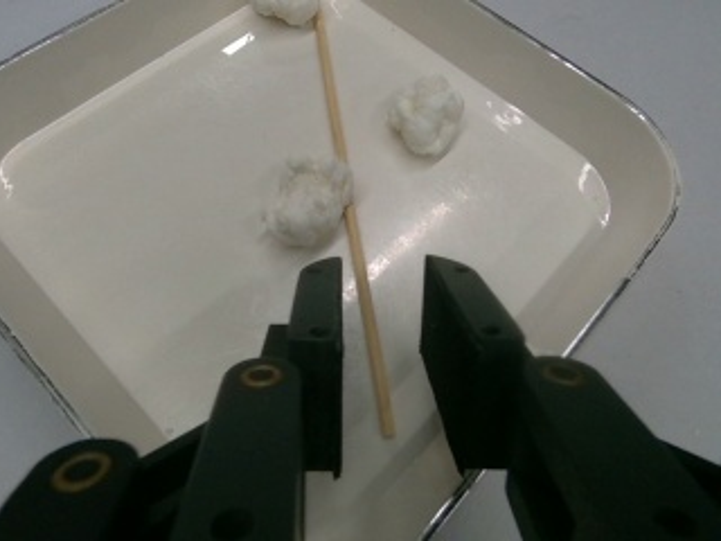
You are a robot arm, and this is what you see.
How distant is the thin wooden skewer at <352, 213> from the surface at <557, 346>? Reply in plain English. 6.0 cm or so.
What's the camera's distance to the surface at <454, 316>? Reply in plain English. Roughly 7.8 cm.
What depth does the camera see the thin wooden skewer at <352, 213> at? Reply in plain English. Depth: 13.2 cm.
